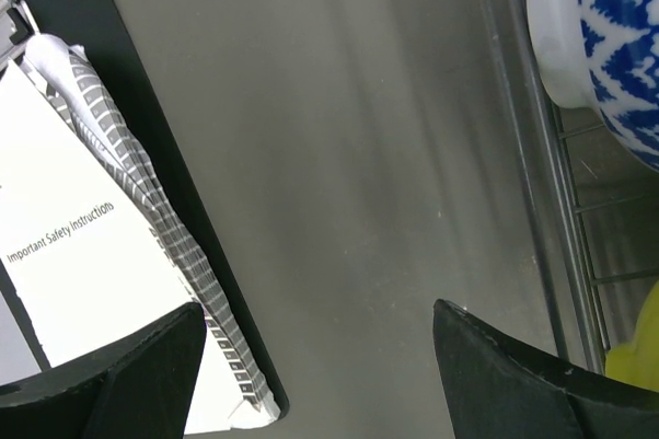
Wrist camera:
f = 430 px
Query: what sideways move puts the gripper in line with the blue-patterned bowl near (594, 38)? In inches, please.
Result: 2.4 in right
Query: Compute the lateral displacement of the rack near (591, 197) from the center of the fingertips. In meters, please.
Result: 0.117 m right
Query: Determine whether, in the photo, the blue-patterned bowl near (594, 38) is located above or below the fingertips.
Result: above
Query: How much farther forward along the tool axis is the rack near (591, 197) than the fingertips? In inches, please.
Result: 2.2 in
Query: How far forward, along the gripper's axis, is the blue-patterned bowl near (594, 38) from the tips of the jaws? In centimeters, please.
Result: 1.5 cm
